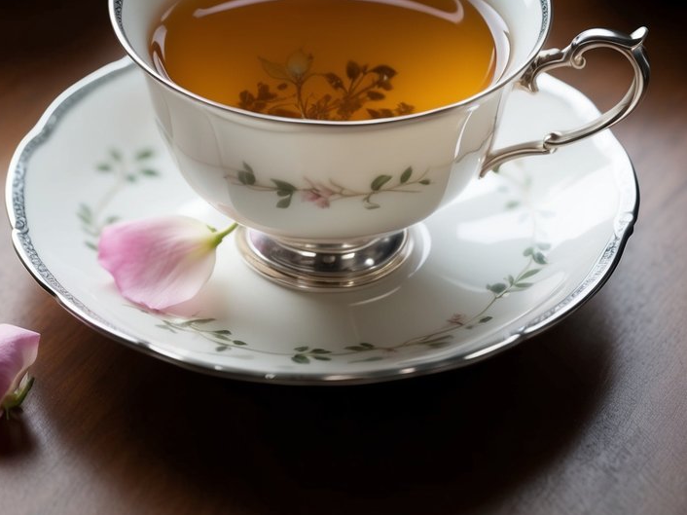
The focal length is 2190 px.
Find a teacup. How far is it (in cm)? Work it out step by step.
Position in the image: (346, 165)
Opposite edges: (148, 84), (644, 74)
Size in the image = sqrt((644 - 148)^2 + (84 - 74)^2) = 496 px
True size: about 11.8 cm
Distance from the camera = focal length * true size / size in the image = 2190 * 11.8 / 496 = 52.1 cm
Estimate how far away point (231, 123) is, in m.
0.496
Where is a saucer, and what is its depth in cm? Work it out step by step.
Position in the image: (323, 334)
Opposite edges: (16, 230), (616, 263)
Size in the image = sqrt((616 - 16)^2 + (263 - 230)^2) = 601 px
True size: about 14.6 cm
Distance from the camera = focal length * true size / size in the image = 2190 * 14.6 / 601 = 53.2 cm
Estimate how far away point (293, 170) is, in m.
0.500
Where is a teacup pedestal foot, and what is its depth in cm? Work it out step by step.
Position in the image: (324, 259)
Opposite edges: (244, 259), (406, 259)
Size in the image = 406 - 244 = 162 px
True size: about 3.9 cm
Distance from the camera = focal length * true size / size in the image = 2190 * 3.9 / 162 = 52.7 cm
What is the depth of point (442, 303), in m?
0.523
